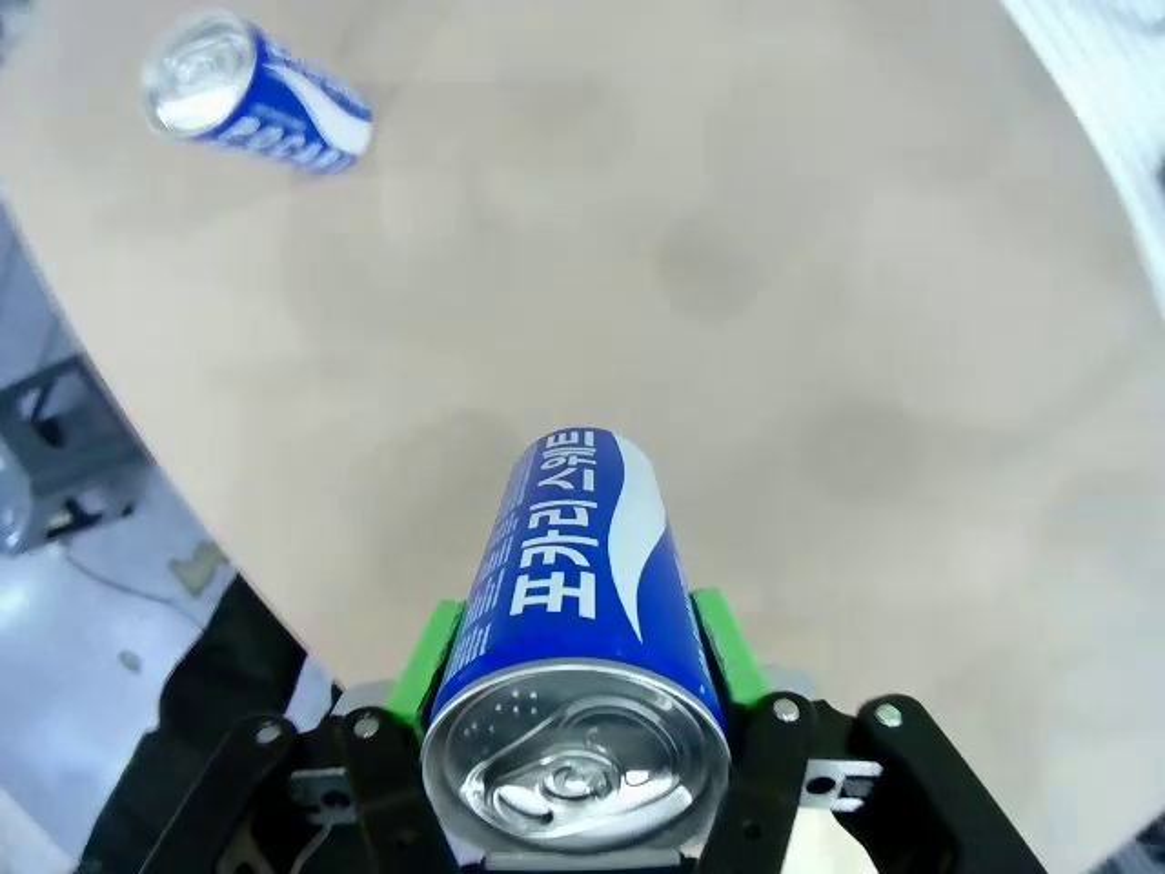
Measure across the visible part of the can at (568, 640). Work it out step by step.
Physical span: about 4.4 cm
Endpoints: (454, 640), (699, 640)
Apparent span = 699 - 454 = 245 px
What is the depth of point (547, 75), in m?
0.301
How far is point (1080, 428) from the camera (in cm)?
33.1
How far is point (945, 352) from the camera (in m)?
0.326
